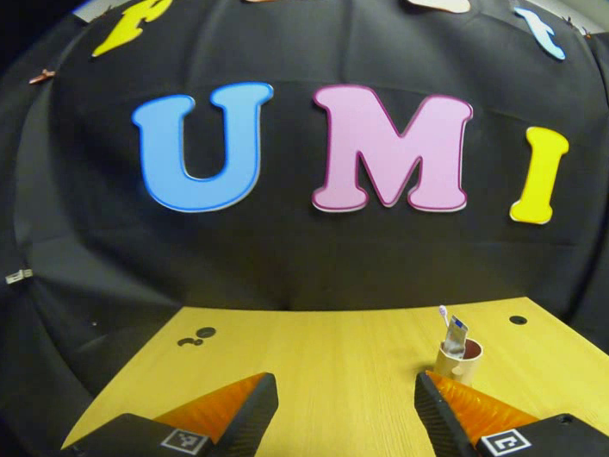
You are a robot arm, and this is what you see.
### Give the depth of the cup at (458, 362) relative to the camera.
around 0.332 m

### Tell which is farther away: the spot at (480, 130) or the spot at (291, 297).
the spot at (291, 297)

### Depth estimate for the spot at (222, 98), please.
around 0.524 m

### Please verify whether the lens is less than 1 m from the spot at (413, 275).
yes

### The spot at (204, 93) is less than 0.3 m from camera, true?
no

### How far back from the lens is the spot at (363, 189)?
around 0.570 m

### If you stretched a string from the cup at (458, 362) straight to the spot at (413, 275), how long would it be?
around 0.319 m

